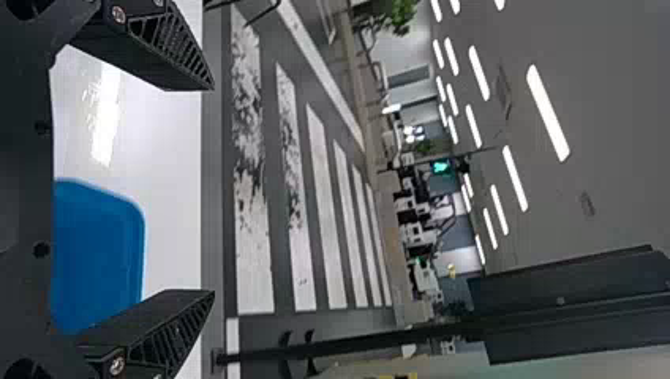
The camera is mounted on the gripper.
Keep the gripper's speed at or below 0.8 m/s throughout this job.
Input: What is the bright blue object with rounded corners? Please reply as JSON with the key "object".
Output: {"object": "tray or bin"}
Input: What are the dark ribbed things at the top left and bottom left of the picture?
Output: gripper fingers
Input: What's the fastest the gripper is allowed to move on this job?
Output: The gripper may move at up to 0.8 m/s.
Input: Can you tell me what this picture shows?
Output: A sideways view from a robot gripper shows its two black fingers over a white surface with a blue container, with a striped crosswalk scene and rows of bright ceiling lights beyond.
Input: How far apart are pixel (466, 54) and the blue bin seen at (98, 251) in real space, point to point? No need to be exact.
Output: 7.5 m
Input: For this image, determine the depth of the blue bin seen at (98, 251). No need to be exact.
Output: 0.3 m
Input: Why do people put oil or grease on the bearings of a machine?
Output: Lubrication reduces friction and wear so the parts turn smoothly.
